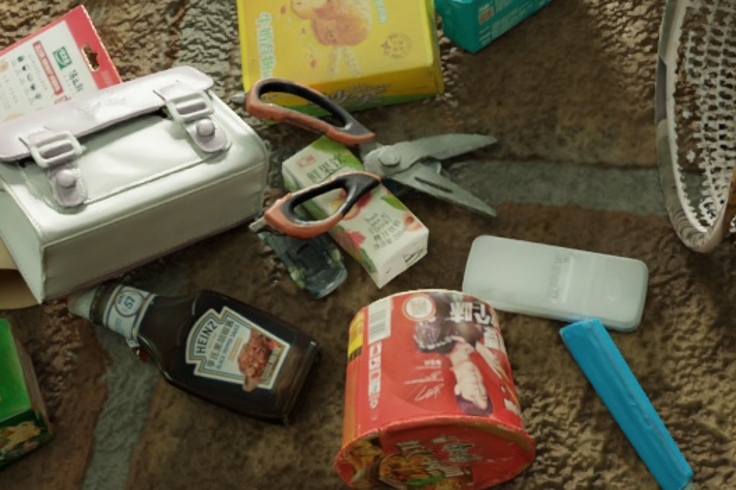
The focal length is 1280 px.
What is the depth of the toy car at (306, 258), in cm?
101.2
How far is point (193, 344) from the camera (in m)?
0.956
